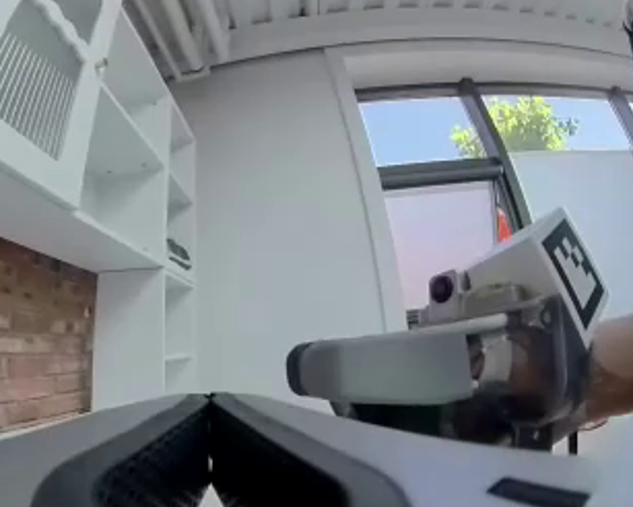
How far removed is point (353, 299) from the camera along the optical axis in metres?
1.466

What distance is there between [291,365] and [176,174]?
1267 mm

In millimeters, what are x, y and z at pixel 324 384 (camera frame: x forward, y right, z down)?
(123, 5, 52)

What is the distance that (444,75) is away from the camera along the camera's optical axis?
215.8 cm

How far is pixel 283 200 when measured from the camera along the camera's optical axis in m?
1.567

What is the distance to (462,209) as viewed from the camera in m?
2.097

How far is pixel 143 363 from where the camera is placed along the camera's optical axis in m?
0.747

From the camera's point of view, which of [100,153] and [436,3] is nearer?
[100,153]

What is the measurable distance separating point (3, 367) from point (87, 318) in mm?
371

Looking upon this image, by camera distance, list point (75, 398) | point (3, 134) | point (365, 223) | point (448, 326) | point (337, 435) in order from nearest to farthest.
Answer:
point (337, 435), point (448, 326), point (3, 134), point (75, 398), point (365, 223)

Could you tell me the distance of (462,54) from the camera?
6.502ft

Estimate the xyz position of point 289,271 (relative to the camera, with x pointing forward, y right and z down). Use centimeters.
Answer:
(147.8, -12.3, 8.3)

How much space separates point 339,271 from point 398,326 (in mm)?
364

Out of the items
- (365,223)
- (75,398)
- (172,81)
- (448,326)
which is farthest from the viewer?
(172,81)

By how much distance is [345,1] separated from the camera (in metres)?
1.760

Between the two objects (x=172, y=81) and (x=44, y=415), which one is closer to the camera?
(x=44, y=415)

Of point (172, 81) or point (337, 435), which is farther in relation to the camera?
point (172, 81)

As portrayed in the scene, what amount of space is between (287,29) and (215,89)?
0.619m

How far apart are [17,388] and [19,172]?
60.4 centimetres

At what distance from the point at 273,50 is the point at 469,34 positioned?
4.468ft

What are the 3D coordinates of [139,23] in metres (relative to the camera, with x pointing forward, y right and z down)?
(1.204, -0.847, -1.238)

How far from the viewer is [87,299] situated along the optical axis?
836 millimetres

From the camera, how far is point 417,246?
201.0 centimetres
